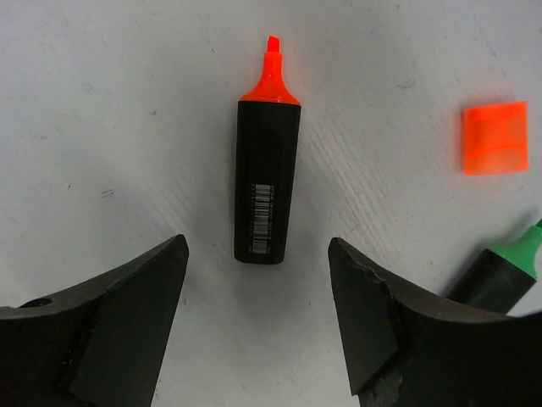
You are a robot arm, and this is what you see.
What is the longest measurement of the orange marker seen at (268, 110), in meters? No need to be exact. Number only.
0.10

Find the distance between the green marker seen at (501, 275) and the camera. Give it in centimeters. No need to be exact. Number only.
15

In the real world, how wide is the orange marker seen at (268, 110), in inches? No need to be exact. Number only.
1

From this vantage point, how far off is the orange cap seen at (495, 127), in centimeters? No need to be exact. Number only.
14

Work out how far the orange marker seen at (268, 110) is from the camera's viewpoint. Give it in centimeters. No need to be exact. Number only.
14

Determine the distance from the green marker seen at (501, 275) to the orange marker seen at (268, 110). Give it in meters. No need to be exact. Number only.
0.13

